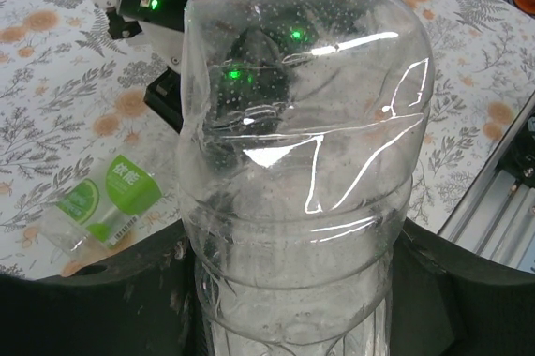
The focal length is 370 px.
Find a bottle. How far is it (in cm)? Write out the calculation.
Pixel: (100, 208)
Opposite edges: (93, 167), (141, 215)
Apparent size = sqrt((141 - 93)^2 + (215 - 167)^2) = 68 px
Real size: about 6.6 cm
Depth = focal length * real size / apparent size = 370 * 6.6 / 68 = 35.9 cm
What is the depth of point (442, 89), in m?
0.54
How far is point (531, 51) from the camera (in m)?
0.61
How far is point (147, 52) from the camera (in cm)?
49.8
